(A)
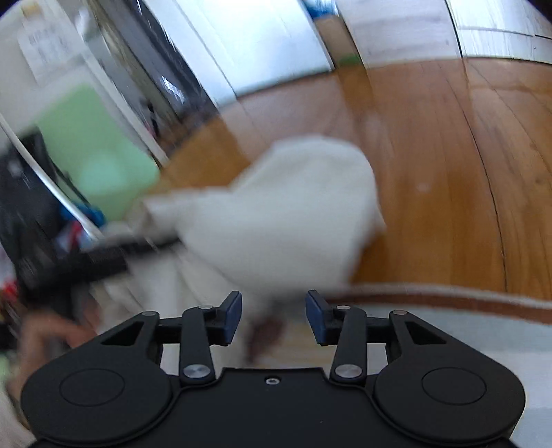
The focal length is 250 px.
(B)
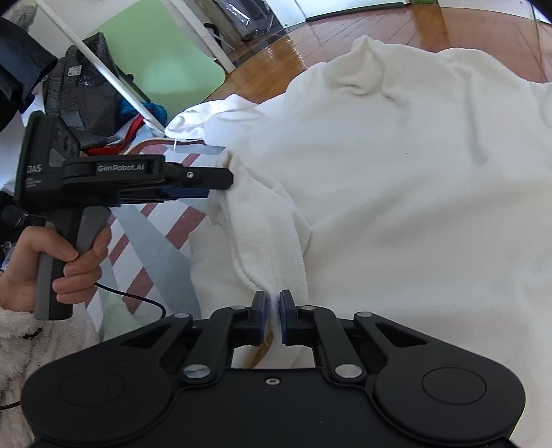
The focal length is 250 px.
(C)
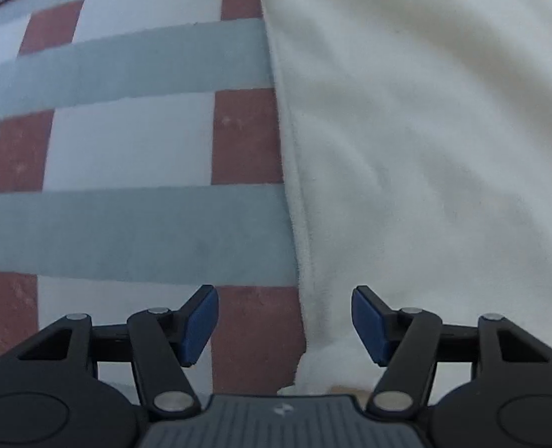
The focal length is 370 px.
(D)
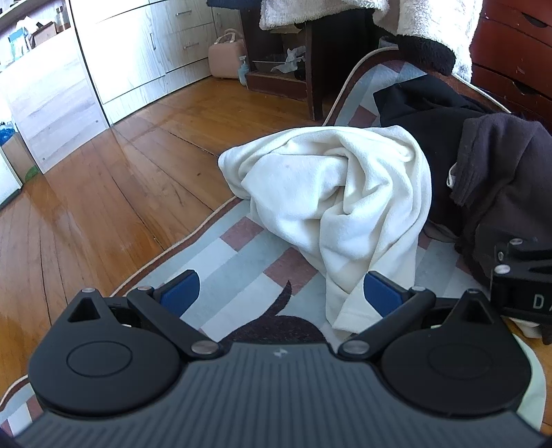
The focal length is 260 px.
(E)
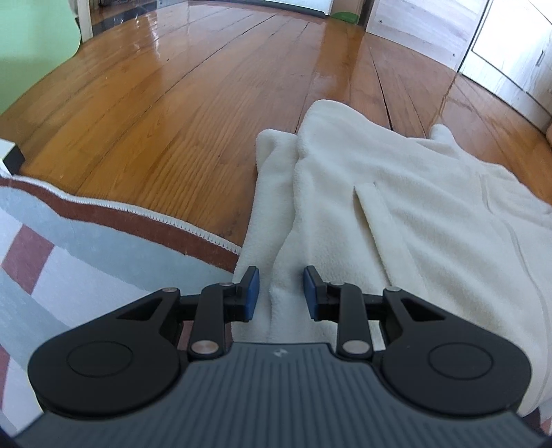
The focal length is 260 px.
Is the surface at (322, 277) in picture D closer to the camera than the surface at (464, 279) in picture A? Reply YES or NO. NO.
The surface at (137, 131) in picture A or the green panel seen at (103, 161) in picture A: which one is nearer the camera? green panel seen at (103, 161) in picture A
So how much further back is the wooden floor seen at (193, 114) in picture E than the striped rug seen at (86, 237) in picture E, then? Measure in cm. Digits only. 10.4
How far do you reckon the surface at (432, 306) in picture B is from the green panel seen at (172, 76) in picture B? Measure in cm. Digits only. 109.4
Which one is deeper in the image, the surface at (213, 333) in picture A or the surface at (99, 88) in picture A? surface at (99, 88) in picture A
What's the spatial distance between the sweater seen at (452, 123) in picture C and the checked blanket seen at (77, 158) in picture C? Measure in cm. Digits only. 24.8
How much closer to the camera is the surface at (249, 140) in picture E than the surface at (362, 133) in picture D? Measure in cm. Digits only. 6.1
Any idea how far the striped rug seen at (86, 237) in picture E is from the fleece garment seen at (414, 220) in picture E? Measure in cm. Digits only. 28.2
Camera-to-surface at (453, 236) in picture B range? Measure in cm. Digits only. 15.6
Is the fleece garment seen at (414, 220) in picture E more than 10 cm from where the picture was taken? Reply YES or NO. YES.
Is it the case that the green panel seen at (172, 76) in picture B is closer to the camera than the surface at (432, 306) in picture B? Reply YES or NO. NO.
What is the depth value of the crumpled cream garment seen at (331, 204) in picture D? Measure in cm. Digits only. 35.8
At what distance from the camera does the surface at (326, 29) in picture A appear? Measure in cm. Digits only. 85.9
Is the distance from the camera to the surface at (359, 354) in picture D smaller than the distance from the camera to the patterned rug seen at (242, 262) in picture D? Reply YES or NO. YES.
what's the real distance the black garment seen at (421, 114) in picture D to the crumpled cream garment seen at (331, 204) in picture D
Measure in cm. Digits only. 23.7
